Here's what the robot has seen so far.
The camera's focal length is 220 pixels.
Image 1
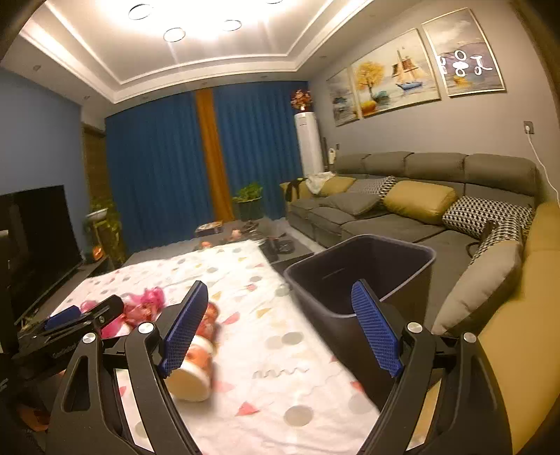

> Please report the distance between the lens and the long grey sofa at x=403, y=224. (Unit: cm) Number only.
142.1
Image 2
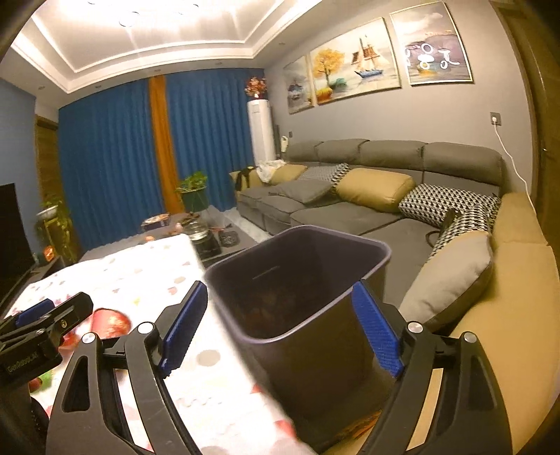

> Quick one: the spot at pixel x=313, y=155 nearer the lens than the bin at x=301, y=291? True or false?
False
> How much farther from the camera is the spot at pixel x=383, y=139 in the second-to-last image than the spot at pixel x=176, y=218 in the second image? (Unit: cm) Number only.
30.9
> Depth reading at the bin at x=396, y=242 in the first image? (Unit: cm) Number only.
40.8
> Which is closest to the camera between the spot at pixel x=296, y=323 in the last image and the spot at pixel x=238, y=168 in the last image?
spot at pixel x=296, y=323 in the last image
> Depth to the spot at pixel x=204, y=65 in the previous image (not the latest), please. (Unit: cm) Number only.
240.0
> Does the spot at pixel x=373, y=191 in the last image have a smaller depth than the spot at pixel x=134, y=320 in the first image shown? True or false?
False
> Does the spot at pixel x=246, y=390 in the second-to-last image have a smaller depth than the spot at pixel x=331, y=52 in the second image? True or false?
True
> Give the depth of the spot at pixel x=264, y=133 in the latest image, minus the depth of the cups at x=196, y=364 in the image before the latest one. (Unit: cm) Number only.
293.9
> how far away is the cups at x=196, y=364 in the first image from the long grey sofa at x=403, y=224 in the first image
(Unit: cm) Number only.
159.6
